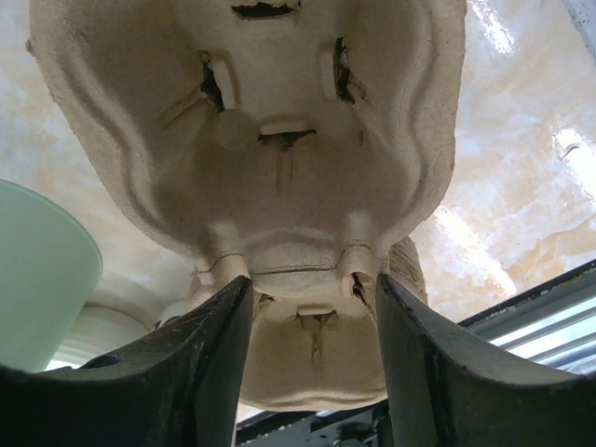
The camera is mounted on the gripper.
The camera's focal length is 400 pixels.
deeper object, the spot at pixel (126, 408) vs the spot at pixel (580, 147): The spot at pixel (580, 147).
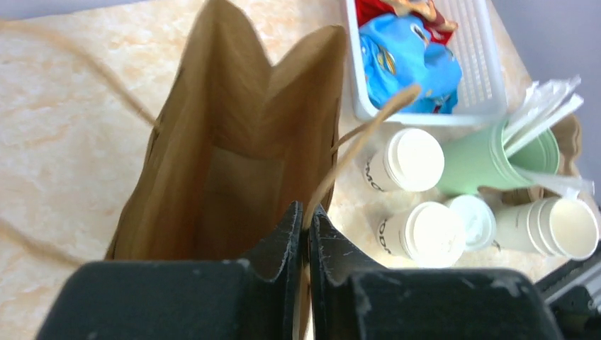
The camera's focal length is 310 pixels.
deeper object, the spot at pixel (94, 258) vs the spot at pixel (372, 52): The spot at pixel (372, 52).
